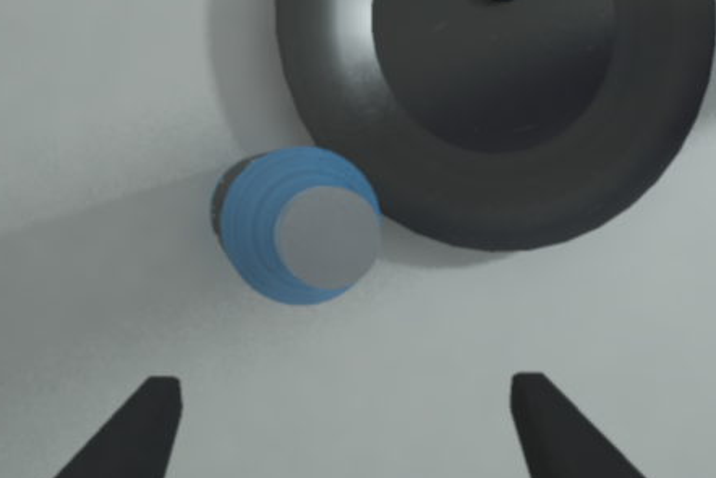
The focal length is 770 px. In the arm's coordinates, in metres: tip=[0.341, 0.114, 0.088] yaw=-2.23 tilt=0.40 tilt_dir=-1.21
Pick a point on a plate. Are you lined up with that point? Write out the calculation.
Plate: at (475, 70)
Where the gripper would land: (273, 297)
Error right in the picture ≈ 0.120 m
Error up in the picture ≈ 0.095 m
Picture right, in the arm's axes = (cos(yaw), sin(yaw)) = (cos(-2.23), sin(-2.23)) = (-0.612, -0.790)
Picture up, in the arm's axes = (-sin(yaw), cos(yaw)) = (0.790, -0.612)
Move = error right · picture right + error up · picture up = 0.120 · (-0.612, -0.790) + 0.095 · (0.790, -0.612) = (0.002, -0.153) m
Goal = tip + move = (0.341, 0.114) + (0.002, -0.153) = (0.343, -0.039) m
Distance to move = √(0.002² + (-0.153)²) = 0.153 m
Lined up (within 0.02 m)? 0.153 ≥ 0.02, so no
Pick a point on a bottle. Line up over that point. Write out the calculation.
Bottle: at (306, 227)
Where the gripper would land: (273, 297)
Error right in the picture ≈ 0.004 m
Error up in the picture ≈ 0.028 m
Picture right, in the arm's axes = (cos(yaw), sin(yaw)) = (cos(-2.23), sin(-2.23)) = (-0.612, -0.790)
Picture up, in the arm's axes = (-sin(yaw), cos(yaw)) = (0.790, -0.612)
Move = error right · picture right + error up · picture up = 0.004 · (-0.612, -0.790) + 0.028 · (0.790, -0.612) = (0.020, -0.020) m
Goal = tip + move = (0.341, 0.114) + (0.020, -0.020) = (0.361, 0.094) m
Distance to move = √(0.020² + (-0.020)²) = 0.028 m
Lined up already (within 0.02 m)? 0.028 ≥ 0.02, so no
